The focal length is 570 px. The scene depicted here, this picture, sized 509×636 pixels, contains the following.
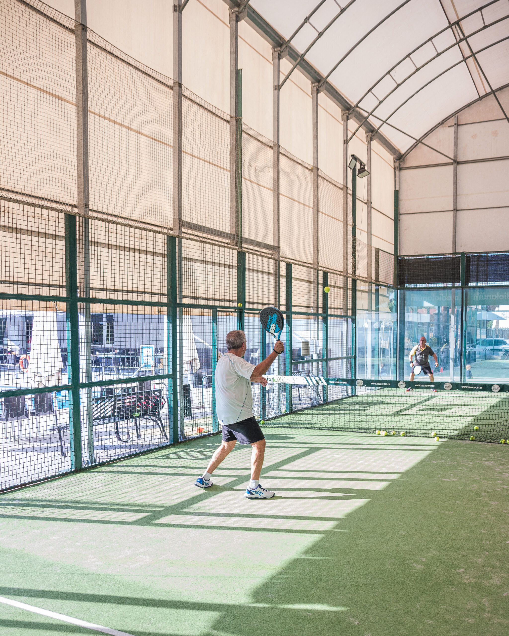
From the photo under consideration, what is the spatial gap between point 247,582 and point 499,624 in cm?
150

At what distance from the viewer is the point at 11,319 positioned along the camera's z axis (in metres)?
6.00

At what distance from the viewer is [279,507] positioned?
5273mm

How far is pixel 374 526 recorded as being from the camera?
4754 mm

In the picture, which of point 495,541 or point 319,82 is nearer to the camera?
point 495,541

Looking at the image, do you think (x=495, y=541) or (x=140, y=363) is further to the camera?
(x=140, y=363)

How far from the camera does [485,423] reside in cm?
987

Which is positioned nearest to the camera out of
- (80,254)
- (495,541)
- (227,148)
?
(495,541)

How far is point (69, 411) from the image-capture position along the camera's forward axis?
649cm

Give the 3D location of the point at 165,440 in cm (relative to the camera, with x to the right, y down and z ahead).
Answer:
(-126, 174, 810)

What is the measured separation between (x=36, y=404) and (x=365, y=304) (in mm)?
10891

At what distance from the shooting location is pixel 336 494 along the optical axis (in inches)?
224

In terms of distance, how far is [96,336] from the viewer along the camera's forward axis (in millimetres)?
6965

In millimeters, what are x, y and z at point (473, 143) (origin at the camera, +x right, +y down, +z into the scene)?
(6570, -5242, 17188)

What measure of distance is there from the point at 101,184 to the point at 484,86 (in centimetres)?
1350

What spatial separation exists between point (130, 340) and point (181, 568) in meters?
3.94

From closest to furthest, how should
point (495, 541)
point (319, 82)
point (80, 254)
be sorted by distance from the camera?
1. point (495, 541)
2. point (80, 254)
3. point (319, 82)

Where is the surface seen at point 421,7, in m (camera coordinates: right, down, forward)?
(3.59, -6.67, 12.30)

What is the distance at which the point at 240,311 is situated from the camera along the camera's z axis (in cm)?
966

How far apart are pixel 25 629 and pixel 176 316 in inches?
212

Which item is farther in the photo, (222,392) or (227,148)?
(227,148)

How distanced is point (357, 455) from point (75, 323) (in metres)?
3.92

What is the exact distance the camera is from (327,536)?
4.55 meters
